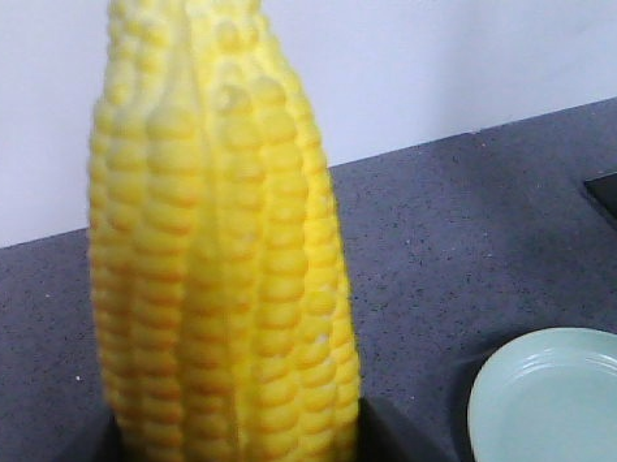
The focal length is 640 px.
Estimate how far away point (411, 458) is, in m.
0.091
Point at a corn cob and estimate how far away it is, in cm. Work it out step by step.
Location: (221, 312)
Edge pixels: (97, 328), (348, 299)
Span in the image = sqrt((348 - 97)^2 + (328 - 299)^2) = 253 px
Actual span ≈ 3.9 cm
Depth = focal length * actual span / span in the image = 640 * 3.9 / 253 = 9.9 cm
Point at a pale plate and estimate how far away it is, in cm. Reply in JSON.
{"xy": [569, 402], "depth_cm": 45.7}
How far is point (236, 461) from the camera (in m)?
0.095
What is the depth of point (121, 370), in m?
0.098
